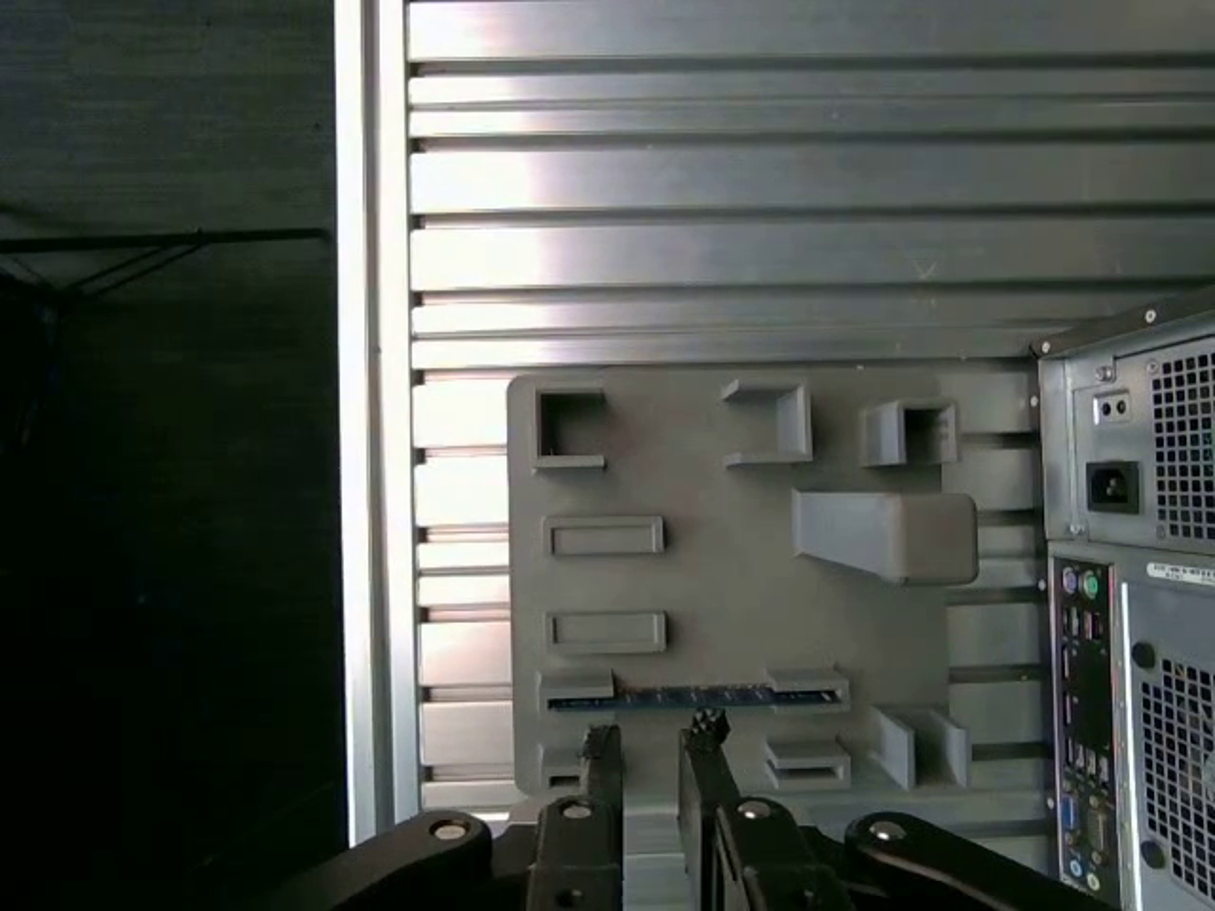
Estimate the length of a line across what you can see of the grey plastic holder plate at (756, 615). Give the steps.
Real size ≈ 19.6 cm
Edge pixels: (724, 368), (732, 763)
Size in the image = √((732 - 724)² + (763 - 368)²) = 395 px
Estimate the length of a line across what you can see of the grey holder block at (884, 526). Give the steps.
Real size ≈ 2.7 cm
Edge pixels: (884, 577), (885, 494)
Size in the image = √((885 - 884)² + (577 - 494)²) = 83 px
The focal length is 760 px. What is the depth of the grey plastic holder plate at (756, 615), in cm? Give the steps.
Distance = focal length × real size / size in the image = 760 × 19.6 / 395 = 37.7 cm
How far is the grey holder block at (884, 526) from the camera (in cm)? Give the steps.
Distance = focal length × real size / size in the image = 760 × 2.7 / 83 = 24.7 cm
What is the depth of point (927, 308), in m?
0.39
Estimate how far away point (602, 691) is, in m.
0.35
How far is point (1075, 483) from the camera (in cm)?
36.9
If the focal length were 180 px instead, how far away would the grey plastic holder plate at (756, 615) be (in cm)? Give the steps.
Distance = focal length × real size / size in the image = 180 × 19.6 / 395 = 8.9 cm
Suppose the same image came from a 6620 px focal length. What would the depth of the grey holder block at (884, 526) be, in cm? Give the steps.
Distance = focal length × real size / size in the image = 6620 × 2.7 / 83 = 215.3 cm
